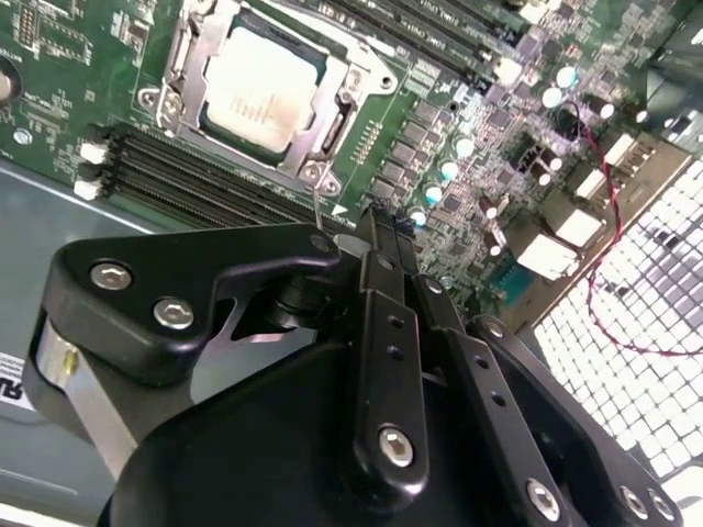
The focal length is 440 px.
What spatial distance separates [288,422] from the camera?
67 mm

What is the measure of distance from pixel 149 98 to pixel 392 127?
113 mm

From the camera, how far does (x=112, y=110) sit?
20.3cm

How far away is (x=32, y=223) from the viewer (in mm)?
217

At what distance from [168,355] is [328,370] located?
0.093ft

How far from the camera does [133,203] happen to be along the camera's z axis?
0.225 m

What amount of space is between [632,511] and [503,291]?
0.172 metres

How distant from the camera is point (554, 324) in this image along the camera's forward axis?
0.666 feet

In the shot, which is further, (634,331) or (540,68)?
(540,68)

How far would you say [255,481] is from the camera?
5.6cm

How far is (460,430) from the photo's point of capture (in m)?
0.079

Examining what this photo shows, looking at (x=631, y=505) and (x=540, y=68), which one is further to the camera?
(x=540, y=68)

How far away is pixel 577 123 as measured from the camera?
0.182 m

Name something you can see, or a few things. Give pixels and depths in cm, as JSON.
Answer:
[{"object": "cpu", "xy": [261, 87], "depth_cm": 18.7}]

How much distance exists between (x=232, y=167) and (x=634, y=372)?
19.0 centimetres

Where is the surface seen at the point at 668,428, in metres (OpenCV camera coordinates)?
(0.100, 0.052, 0.135)

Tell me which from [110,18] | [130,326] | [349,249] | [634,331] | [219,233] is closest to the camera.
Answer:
[130,326]

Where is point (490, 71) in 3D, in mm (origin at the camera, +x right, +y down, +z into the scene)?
(56, -76, 174)
